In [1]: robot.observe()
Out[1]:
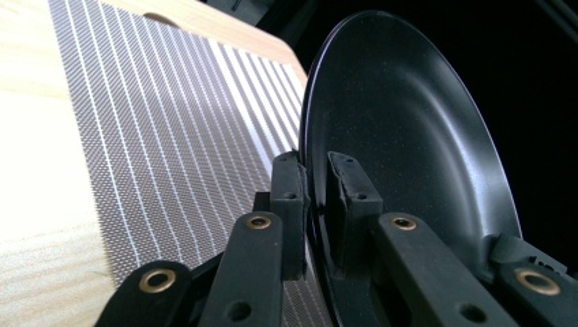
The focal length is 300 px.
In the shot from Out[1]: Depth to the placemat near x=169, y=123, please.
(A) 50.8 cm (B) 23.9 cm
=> (B) 23.9 cm
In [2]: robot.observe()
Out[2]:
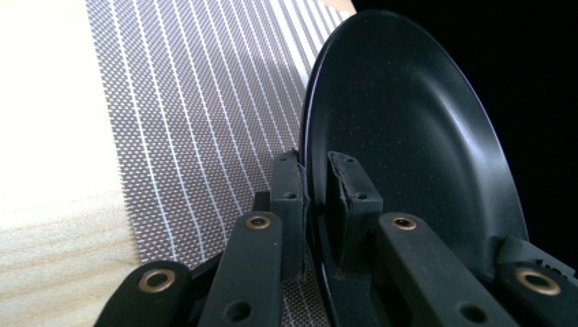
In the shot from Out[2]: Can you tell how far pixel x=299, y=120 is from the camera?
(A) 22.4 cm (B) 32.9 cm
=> (A) 22.4 cm
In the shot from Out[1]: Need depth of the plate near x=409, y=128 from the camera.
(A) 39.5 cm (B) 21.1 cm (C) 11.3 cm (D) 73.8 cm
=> (B) 21.1 cm
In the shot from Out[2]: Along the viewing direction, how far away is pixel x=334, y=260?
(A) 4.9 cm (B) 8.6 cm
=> (B) 8.6 cm
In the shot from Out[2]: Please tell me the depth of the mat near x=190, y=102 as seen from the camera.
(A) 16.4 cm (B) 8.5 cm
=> (A) 16.4 cm
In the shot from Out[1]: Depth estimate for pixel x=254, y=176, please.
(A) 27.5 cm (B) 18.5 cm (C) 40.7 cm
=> (A) 27.5 cm
